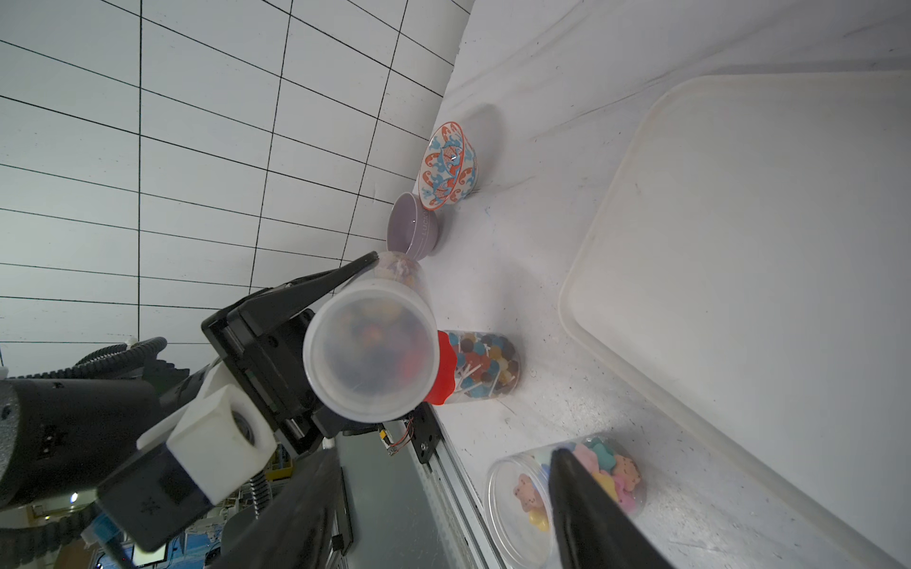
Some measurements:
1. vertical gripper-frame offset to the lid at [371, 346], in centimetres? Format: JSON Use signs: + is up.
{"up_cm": 0.9}
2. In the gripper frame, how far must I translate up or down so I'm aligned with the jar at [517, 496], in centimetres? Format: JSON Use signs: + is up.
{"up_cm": -15.2}
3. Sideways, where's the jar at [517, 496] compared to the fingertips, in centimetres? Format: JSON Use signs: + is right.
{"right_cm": 5.5}
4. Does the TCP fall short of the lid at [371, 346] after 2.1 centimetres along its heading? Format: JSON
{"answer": true}
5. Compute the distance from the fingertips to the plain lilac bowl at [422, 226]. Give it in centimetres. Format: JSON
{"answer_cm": 43.3}
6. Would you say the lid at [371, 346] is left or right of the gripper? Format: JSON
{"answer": "left"}
